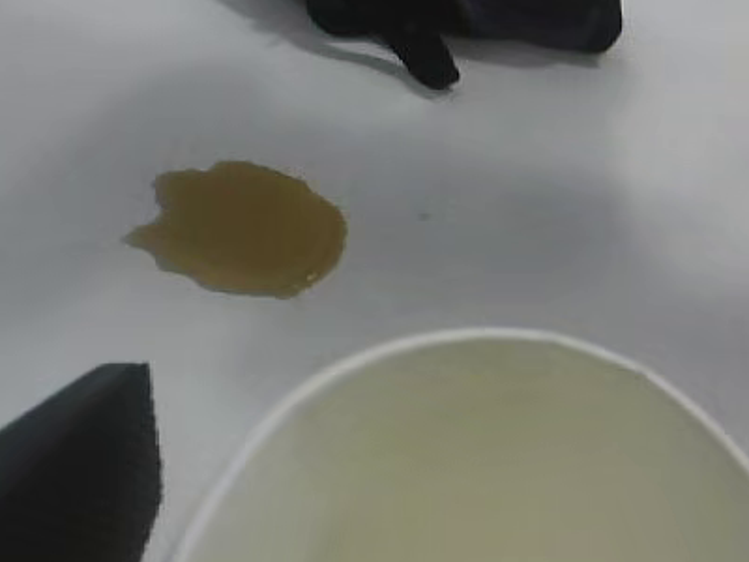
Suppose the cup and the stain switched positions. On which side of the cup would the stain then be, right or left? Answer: right
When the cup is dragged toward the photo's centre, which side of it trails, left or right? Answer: right
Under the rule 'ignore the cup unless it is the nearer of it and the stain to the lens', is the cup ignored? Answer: no
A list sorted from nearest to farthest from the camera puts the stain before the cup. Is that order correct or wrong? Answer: wrong
